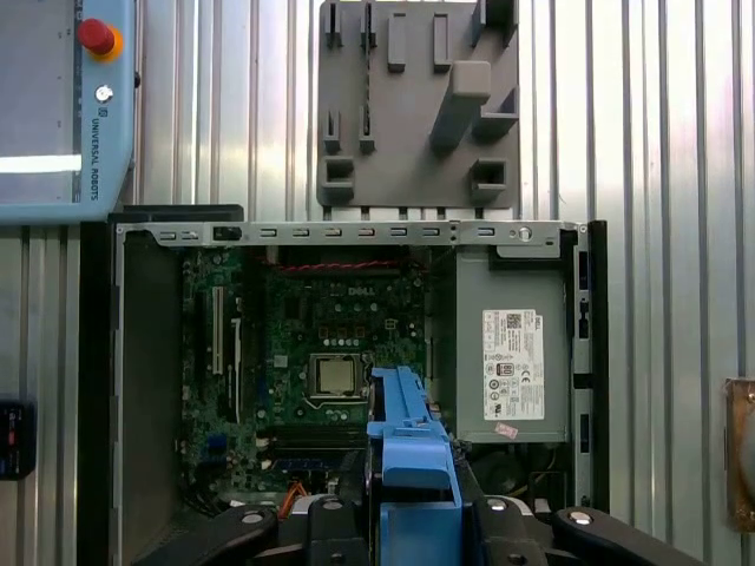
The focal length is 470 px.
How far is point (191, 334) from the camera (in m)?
0.468
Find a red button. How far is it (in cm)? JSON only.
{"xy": [94, 35], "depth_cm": 42.9}
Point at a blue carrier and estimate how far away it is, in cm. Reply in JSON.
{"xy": [407, 442], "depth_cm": 14.0}
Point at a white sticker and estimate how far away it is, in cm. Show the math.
Pixel: (513, 361)
Opposite edges: (512, 311), (514, 420)
Span in the image = √((514 − 512)² + (420 − 311)²) = 109 px
Real span ≈ 7.7 cm
Depth = focal length × real span / span in the image = 470 × 7.7 / 109 = 33.2 cm
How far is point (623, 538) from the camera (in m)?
0.102
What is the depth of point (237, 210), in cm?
35.0
